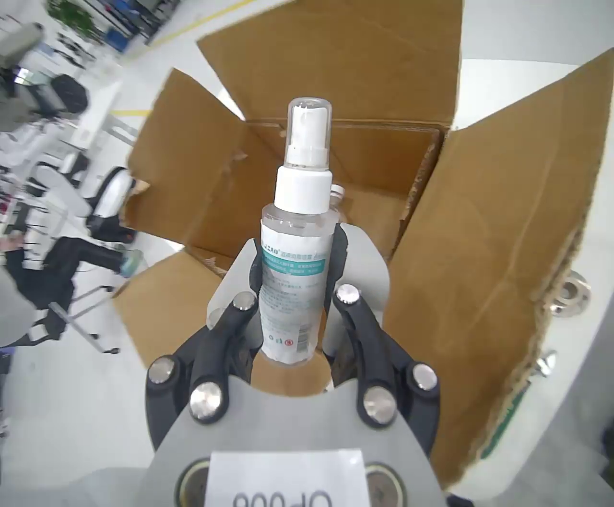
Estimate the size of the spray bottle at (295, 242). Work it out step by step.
Real span ~ 13.4 cm
Opposite edges: (275, 360), (320, 99)
Span in pixels = sqrt((320 - 275)**2 + (360 - 99)**2) = 265 px
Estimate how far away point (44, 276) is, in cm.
155.9
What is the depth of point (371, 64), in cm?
19.0
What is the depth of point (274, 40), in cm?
22.2
